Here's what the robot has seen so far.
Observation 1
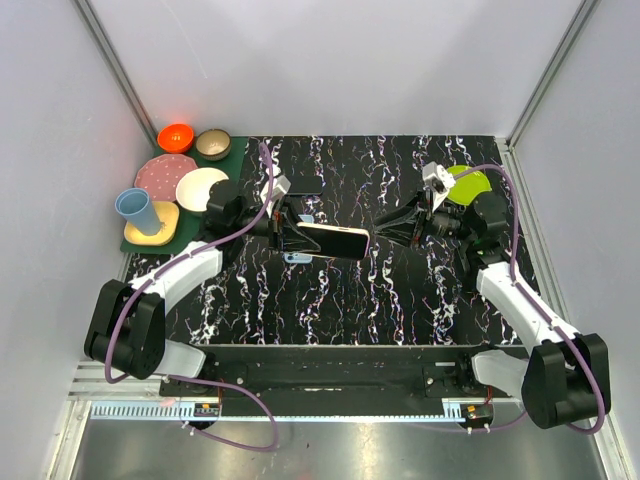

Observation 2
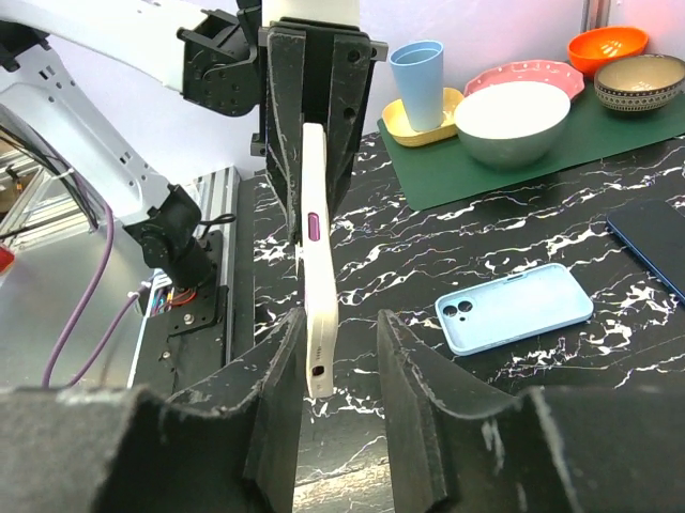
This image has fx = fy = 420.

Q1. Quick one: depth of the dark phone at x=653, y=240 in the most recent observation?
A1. 45.9 centimeters

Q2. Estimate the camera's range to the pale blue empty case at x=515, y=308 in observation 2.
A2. 45.4 centimeters

